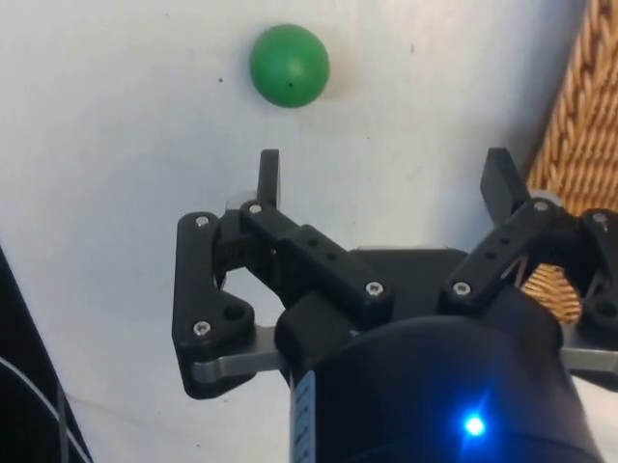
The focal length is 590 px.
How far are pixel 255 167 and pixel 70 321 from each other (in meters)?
0.23

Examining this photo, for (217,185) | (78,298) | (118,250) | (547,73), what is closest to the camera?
(547,73)

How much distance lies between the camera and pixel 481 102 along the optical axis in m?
0.35

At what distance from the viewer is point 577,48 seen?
275 millimetres

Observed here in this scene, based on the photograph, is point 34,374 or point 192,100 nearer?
point 192,100

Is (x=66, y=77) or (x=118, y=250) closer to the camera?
(x=66, y=77)

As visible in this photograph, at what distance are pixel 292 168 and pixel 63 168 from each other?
0.514ft

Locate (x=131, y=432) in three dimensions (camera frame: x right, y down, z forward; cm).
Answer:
(-18.4, 19.6, 60.9)

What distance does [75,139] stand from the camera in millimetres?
389

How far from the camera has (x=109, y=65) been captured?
35.4 centimetres

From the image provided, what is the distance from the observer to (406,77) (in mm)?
348

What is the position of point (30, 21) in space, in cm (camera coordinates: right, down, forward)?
(-16.1, -12.7, 34.0)

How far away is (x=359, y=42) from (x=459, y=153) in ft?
0.32

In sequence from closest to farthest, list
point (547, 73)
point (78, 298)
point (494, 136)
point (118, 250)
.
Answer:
point (547, 73) → point (494, 136) → point (118, 250) → point (78, 298)

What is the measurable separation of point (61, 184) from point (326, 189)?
18.5cm

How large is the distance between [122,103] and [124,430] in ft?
1.23

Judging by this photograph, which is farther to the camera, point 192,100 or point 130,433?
point 130,433

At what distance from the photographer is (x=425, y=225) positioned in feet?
1.36

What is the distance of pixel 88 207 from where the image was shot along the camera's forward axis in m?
0.42

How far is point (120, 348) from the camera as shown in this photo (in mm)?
523

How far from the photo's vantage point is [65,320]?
1.655ft

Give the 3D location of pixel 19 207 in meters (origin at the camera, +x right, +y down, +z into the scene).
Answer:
(-0.210, -0.025, 0.428)

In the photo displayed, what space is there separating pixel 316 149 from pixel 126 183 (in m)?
0.14
